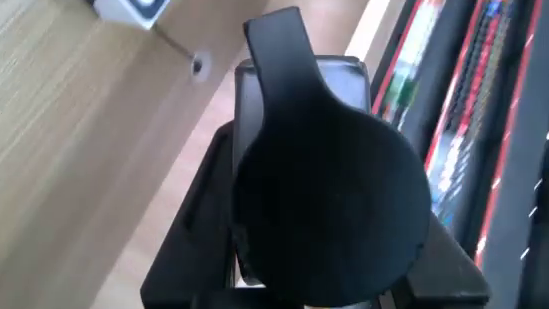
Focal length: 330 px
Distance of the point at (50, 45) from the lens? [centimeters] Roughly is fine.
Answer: It's 31 centimeters away.
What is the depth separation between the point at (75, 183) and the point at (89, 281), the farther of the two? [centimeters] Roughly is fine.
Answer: About 9 centimeters.
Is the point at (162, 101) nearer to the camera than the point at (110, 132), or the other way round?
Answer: The point at (110, 132) is closest.
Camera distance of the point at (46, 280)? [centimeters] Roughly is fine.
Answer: Somewhere near 41 centimeters.
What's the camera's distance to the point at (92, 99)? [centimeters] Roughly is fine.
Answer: Around 38 centimeters.
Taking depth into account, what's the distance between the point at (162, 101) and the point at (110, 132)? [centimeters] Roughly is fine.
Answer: About 10 centimeters apart.
